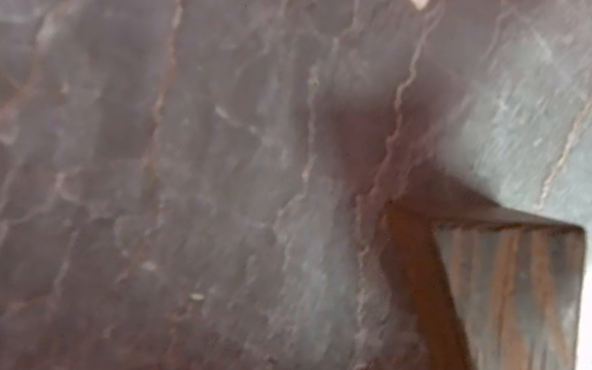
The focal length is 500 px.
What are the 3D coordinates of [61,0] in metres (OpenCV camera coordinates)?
(-0.036, -0.028, 0.093)

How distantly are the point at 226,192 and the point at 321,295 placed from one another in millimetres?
25

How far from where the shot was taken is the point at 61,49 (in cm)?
9.4

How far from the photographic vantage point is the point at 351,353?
0.10 meters

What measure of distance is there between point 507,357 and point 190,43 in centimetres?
7.1

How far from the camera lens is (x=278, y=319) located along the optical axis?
9.7 cm

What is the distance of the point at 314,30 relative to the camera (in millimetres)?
94

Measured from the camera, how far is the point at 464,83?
3.75 inches

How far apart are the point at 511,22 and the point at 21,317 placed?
3.95 inches

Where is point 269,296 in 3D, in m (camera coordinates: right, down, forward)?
(-0.004, 0.019, 0.096)

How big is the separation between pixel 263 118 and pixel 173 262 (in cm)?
2.8

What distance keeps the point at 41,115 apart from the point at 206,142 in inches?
0.99

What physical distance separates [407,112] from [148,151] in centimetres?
4.6

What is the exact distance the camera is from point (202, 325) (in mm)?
96

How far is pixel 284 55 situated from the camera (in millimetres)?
94

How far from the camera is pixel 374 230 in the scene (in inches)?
3.79

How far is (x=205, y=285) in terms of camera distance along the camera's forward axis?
0.10m

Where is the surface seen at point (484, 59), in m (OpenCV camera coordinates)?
(0.037, -0.023, 0.095)
